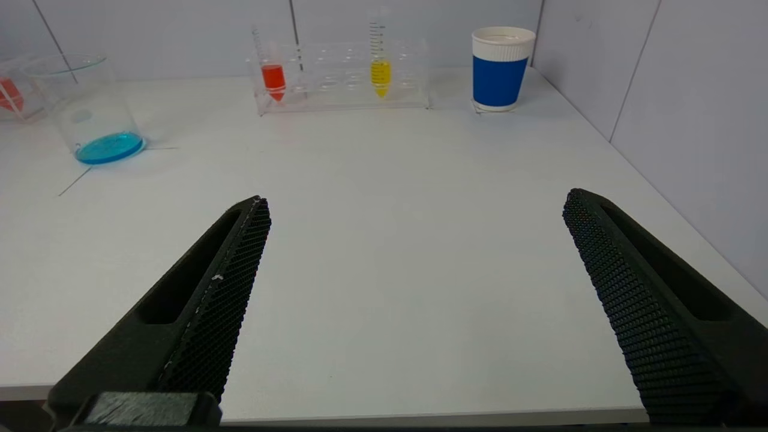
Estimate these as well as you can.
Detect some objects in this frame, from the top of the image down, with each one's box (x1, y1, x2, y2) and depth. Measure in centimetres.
- blue white paper cup: [472, 26, 536, 112]; 46.7 cm
- clear test tube rack: [247, 40, 430, 116]; 62.1 cm
- clear plastic cup: [24, 54, 145, 164]; 39.8 cm

